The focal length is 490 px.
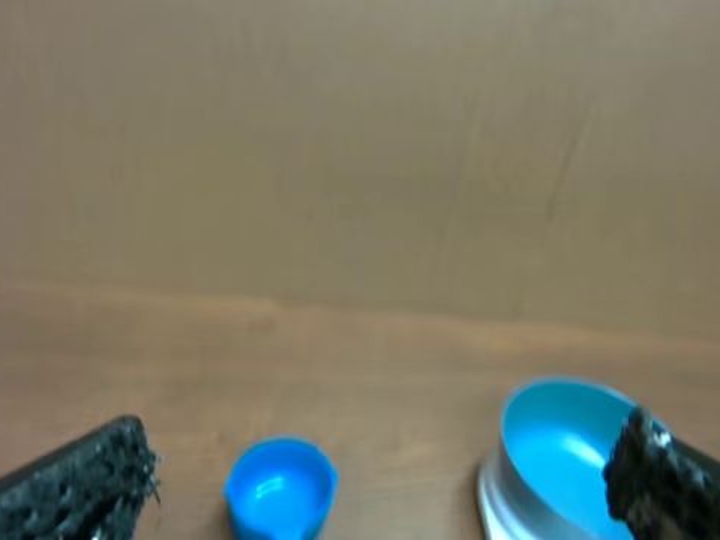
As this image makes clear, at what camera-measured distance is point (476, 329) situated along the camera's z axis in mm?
715

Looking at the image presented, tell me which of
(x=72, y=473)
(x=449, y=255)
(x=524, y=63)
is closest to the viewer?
(x=72, y=473)

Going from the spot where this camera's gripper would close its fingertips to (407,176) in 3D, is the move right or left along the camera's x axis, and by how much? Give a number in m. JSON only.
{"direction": "right", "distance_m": 0.058}

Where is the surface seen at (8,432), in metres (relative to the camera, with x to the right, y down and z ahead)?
(-0.333, 0.155, 0.480)

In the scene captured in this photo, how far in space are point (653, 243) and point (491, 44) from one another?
39.0cm

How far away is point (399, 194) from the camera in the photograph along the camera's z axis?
65.1 cm

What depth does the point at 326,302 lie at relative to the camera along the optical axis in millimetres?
732

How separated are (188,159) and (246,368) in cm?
26.9

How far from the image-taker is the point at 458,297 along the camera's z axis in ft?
2.423

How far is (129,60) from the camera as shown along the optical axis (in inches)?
22.19

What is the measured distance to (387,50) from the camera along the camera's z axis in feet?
1.842

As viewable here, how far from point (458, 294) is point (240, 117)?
1.288 feet

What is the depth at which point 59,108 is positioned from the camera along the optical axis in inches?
23.20

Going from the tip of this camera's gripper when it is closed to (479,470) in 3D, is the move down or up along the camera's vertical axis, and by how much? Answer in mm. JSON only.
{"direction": "down", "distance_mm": 173}

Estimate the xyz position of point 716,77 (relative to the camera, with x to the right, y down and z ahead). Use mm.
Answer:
(448, -243, 580)

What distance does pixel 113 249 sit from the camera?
0.683m

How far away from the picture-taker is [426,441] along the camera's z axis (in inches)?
20.57

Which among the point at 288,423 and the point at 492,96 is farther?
the point at 492,96

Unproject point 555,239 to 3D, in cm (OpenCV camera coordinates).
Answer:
(28.5, -4.5, 69.1)

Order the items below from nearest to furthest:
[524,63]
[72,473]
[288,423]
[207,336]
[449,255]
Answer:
[72,473], [288,423], [524,63], [207,336], [449,255]

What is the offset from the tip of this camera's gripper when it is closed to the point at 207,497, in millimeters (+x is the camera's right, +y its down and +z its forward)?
(-141, 170, 348)

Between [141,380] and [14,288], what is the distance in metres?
0.265

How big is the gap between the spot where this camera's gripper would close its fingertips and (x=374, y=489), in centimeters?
41.0

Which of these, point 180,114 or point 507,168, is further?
point 507,168

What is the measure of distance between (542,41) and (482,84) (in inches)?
3.26

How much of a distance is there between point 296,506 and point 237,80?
0.462 metres
